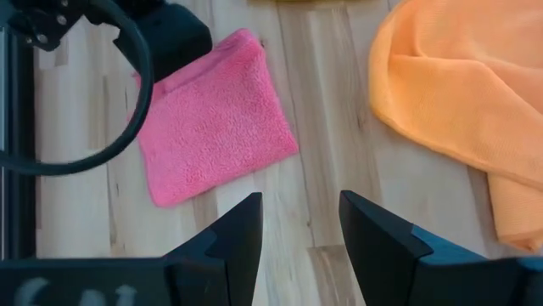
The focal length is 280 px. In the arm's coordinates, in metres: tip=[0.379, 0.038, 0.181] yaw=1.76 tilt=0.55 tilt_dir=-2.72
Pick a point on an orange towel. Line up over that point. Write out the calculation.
Orange towel: pixel (456, 54)
Where the gripper would land: (308, 206)
Error right in the picture ≈ 0.155 m
Error up in the picture ≈ 0.152 m
Picture right, in the arm's axes = (cos(yaw), sin(yaw)) = (cos(1.76), sin(1.76)) = (-0.188, 0.982)
Picture up, in the arm's axes = (-sin(yaw), cos(yaw)) = (-0.982, -0.188)
Move = error right × picture right + error up × picture up = 0.155 × (-0.188, 0.982) + 0.152 × (-0.982, -0.188) = (-0.178, 0.124) m
Goal = tip + move = (0.379, 0.038) + (-0.178, 0.124) = (0.201, 0.162) m
Distance to move = √((-0.178)² + 0.124²) = 0.217 m
Already lined up (within 0.02 m)? 0.217 ≥ 0.02, so no
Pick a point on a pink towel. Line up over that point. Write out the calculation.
Pink towel: pixel (215, 134)
Where the gripper would land: (308, 206)
Error right in the picture ≈ -0.103 m
Error up in the picture ≈ 0.080 m
Picture right, in the arm's axes = (cos(yaw), sin(yaw)) = (cos(1.76), sin(1.76)) = (-0.188, 0.982)
Picture up, in the arm's axes = (-sin(yaw), cos(yaw)) = (-0.982, -0.188)
Move = error right × picture right + error up × picture up = -0.103 × (-0.188, 0.982) + 0.080 × (-0.982, -0.188) = (-0.059, -0.116) m
Goal = tip + move = (0.379, 0.038) + (-0.059, -0.116) = (0.320, -0.078) m
Distance to move = √((-0.059)² + (-0.116)²) = 0.130 m
Already lined up (within 0.02 m)? 0.130 ≥ 0.02, so no
